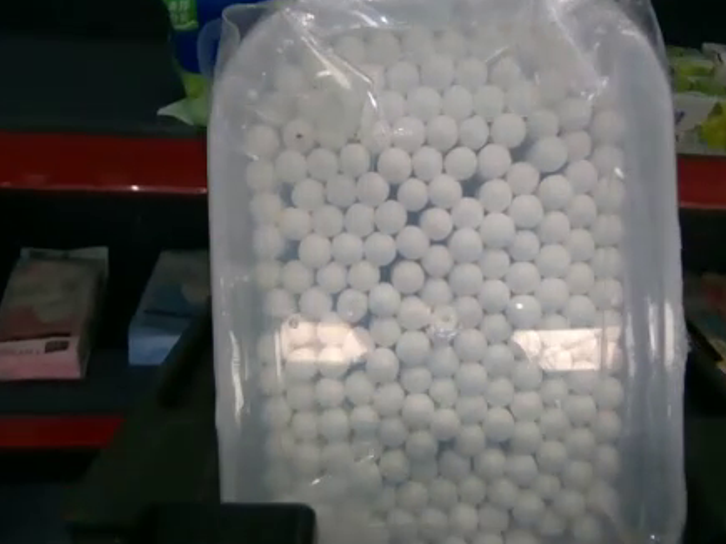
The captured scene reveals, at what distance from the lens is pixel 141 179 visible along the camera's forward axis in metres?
0.412

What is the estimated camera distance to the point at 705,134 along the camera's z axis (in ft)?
1.432

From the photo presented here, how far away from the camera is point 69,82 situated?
44.0cm

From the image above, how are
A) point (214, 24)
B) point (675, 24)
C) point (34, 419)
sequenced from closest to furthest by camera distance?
point (214, 24)
point (675, 24)
point (34, 419)

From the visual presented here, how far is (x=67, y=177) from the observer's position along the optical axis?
1.344 ft

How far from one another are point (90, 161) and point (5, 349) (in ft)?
1.397

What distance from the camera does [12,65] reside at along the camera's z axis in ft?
1.481

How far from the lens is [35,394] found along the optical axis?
0.708 metres

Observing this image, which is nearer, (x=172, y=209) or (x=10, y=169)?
(x=10, y=169)

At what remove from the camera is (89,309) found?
751 millimetres

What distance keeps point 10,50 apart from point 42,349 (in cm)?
38.3

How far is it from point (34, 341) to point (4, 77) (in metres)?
0.389

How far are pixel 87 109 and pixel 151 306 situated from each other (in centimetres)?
38.2

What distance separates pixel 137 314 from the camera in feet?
2.426

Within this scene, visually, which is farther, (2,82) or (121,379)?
(121,379)

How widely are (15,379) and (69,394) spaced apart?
72mm

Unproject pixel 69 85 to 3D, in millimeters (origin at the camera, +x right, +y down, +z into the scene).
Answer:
(-230, -146, 437)

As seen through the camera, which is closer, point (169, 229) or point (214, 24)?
point (214, 24)

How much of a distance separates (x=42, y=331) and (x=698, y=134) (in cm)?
76.1

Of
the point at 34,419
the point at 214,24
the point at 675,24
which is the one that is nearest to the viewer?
the point at 214,24

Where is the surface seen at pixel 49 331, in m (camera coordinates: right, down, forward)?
(-0.404, 0.076, 0.723)

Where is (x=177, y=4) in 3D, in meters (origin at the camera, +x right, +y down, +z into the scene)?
(-0.114, -0.165, 0.342)

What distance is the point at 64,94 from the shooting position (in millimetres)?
426
